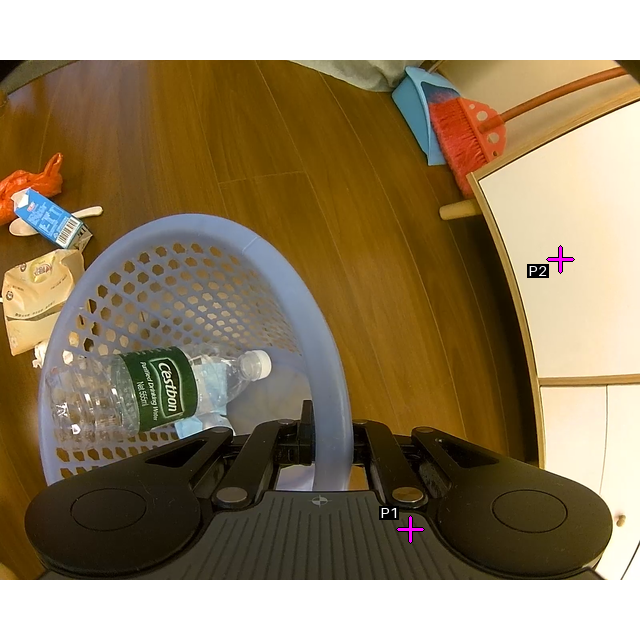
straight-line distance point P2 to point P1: 51.5 centimeters.
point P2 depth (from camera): 35.9 centimeters.
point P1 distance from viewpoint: 4.7 centimeters.
